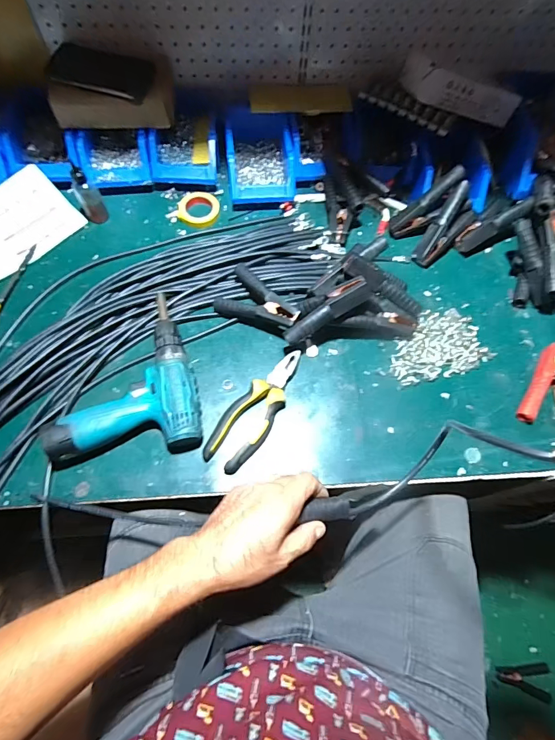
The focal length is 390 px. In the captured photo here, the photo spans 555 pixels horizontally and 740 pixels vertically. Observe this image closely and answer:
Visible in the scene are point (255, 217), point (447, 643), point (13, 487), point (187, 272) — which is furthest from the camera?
point (255, 217)

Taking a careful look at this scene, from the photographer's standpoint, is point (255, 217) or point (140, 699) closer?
point (140, 699)

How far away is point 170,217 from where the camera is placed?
2.276ft

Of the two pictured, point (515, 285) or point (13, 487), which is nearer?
point (13, 487)

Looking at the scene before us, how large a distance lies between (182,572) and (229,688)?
10.4 centimetres

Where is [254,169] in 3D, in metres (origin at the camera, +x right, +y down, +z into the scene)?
(-0.043, -0.374, 0.722)

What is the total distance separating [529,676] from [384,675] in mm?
964

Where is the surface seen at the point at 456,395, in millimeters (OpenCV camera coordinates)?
(266, 38, 577)

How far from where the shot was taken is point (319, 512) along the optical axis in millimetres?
410

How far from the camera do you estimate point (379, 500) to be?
0.45 metres

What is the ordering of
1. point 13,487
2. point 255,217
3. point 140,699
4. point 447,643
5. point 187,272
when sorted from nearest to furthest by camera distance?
point 140,699
point 447,643
point 13,487
point 187,272
point 255,217

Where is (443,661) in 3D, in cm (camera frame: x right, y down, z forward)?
(18.7, 32.7, 43.7)

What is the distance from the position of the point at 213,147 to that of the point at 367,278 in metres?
0.37

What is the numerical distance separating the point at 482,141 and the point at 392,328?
44.7 cm

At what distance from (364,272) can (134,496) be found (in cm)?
44.1

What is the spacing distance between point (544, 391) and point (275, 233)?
1.588ft

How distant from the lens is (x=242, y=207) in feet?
2.36

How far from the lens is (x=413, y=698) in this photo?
0.41 metres

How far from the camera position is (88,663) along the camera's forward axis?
0.28 m

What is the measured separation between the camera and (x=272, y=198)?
27.25 inches

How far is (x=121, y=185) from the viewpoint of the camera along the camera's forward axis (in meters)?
0.69

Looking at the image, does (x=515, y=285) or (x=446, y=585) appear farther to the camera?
(x=515, y=285)

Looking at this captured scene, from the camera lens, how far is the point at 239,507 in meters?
0.38
